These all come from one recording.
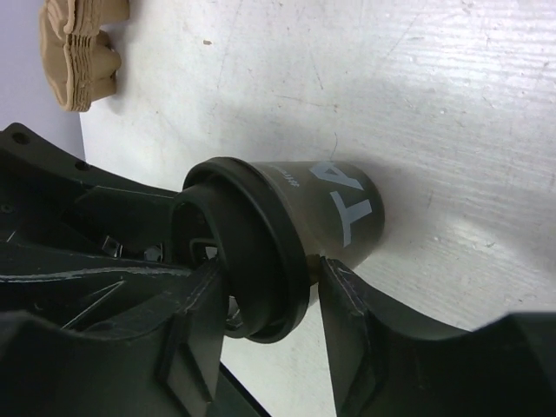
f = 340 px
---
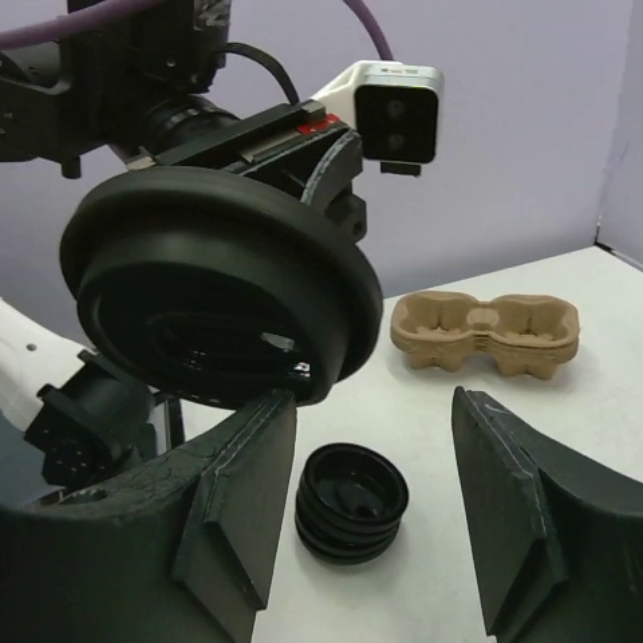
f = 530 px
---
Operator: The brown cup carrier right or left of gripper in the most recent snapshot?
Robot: Right
